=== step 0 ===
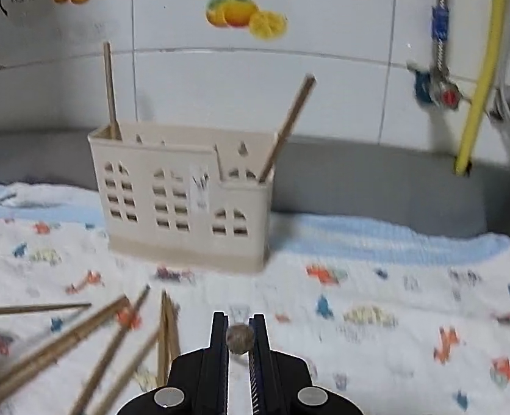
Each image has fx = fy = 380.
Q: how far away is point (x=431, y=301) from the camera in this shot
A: 0.373 meters.
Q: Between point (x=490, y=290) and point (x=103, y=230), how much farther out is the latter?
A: 0.080 meters.
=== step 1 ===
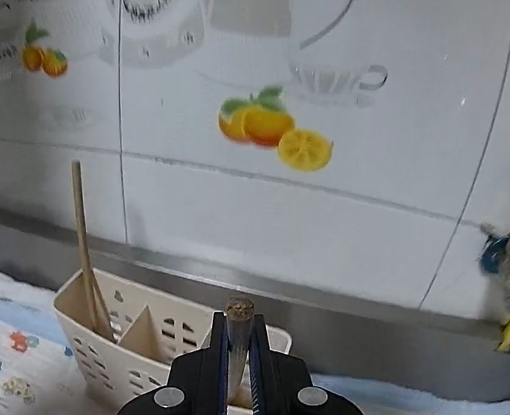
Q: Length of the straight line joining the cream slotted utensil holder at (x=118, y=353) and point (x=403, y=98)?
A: 0.300 meters.
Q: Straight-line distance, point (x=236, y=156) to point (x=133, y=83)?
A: 0.118 meters.
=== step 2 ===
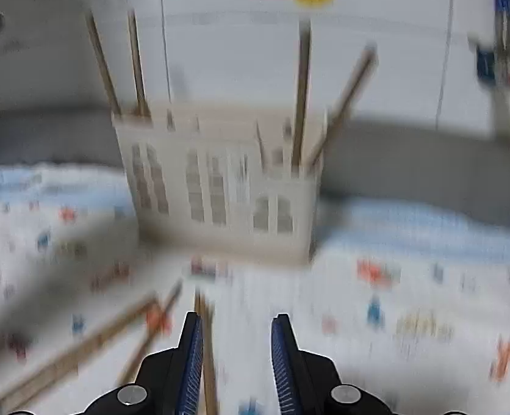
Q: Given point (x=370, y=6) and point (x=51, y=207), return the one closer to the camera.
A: Point (x=370, y=6).
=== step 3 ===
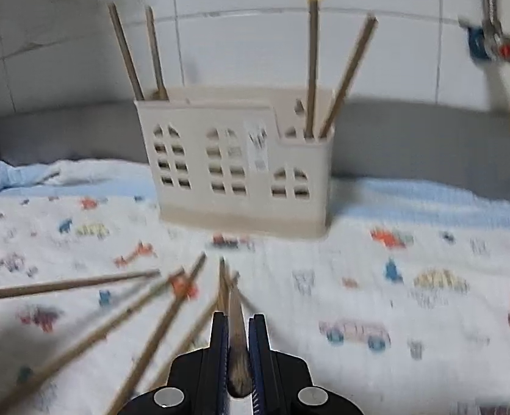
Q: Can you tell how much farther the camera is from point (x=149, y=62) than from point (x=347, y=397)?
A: 0.251 meters.
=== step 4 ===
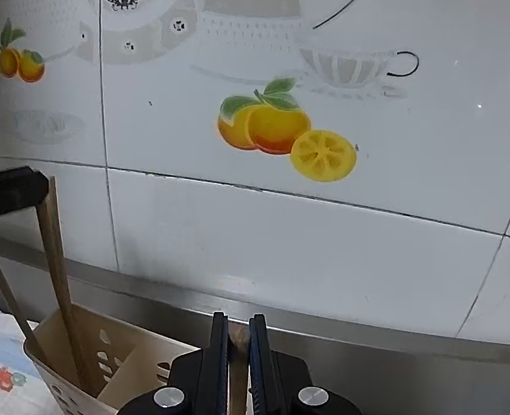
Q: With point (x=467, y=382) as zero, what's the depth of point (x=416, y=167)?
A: -0.040 meters.
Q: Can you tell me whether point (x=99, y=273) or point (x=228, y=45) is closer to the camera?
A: Point (x=228, y=45).
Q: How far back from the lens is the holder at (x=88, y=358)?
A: 0.279 meters.
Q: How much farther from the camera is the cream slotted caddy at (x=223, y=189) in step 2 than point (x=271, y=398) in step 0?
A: 0.252 meters.
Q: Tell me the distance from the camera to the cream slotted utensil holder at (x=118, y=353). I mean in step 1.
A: 0.258 meters.
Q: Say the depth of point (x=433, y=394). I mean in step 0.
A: 0.268 meters.
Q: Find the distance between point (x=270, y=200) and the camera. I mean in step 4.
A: 0.284 meters.
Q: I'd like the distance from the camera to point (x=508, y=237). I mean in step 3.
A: 0.363 meters.
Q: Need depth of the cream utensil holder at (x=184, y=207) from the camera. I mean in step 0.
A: 0.379 meters.
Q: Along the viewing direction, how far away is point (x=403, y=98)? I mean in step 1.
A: 0.278 meters.
